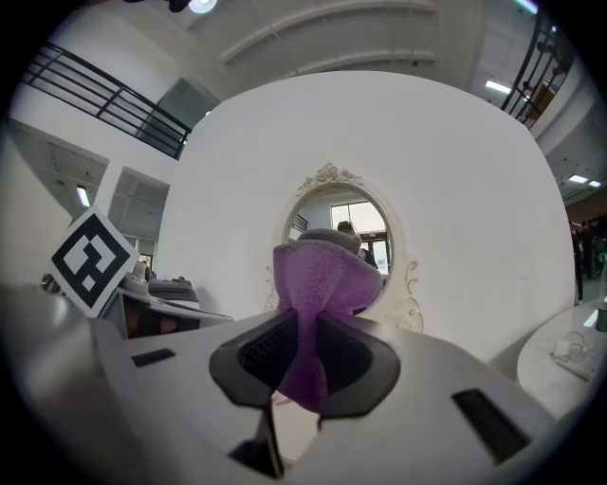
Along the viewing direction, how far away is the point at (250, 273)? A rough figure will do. 27 inches
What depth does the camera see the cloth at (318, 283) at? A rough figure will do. 4 inches
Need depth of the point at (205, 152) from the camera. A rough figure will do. 48 inches
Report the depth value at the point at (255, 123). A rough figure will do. 37 inches
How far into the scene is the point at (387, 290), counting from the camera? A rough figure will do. 18 inches
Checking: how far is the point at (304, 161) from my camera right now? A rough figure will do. 26 inches
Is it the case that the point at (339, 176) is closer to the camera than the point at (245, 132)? Yes
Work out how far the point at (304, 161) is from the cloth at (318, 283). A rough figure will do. 28 inches
